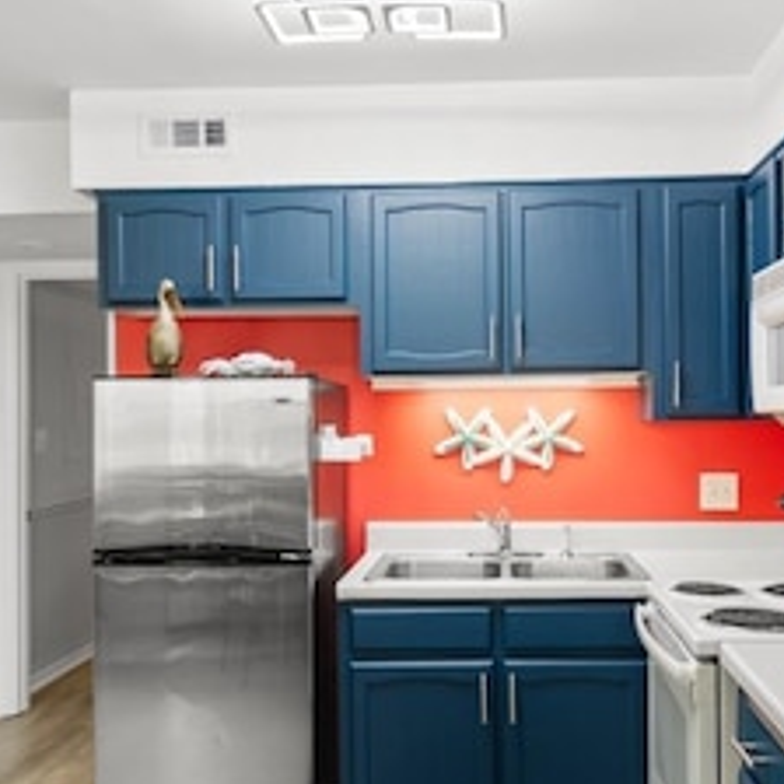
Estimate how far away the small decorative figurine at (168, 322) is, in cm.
317.6
